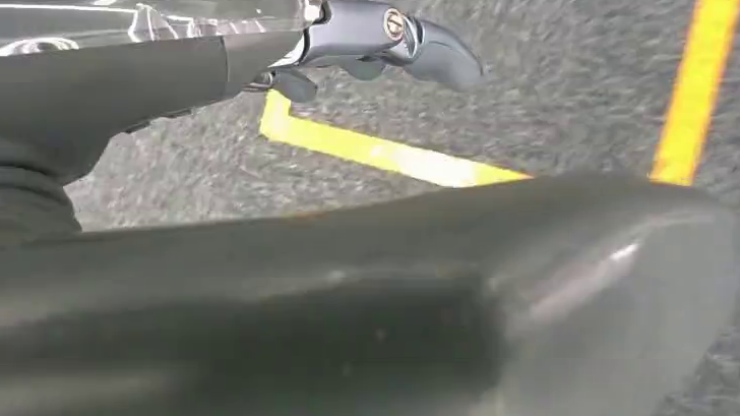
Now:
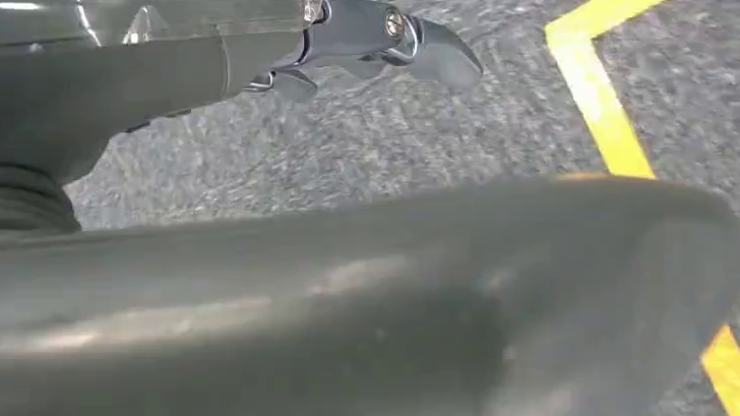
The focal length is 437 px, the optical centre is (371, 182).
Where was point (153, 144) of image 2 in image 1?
[130, 214]
